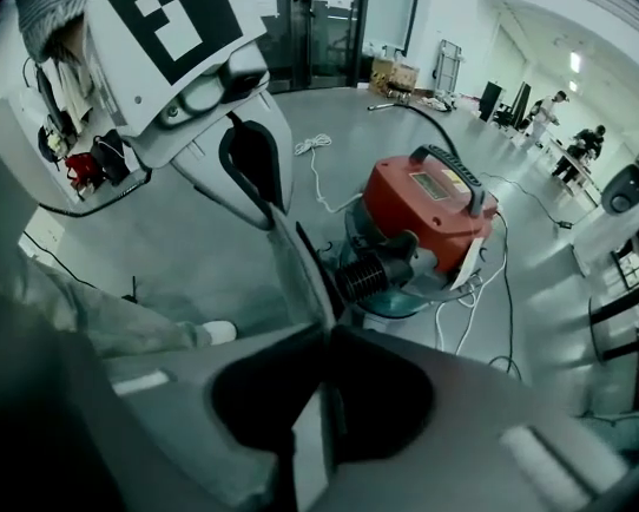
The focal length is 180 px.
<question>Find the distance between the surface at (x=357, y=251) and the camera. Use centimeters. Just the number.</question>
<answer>28.7</answer>
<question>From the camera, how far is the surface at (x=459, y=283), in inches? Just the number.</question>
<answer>9.2</answer>
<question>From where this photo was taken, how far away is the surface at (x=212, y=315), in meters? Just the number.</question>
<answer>0.560</answer>
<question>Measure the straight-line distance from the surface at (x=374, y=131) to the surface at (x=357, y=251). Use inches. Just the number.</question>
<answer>53.4</answer>
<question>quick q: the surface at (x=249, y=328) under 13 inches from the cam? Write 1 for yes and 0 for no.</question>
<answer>0</answer>
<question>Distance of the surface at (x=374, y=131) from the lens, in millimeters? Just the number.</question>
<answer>1164</answer>
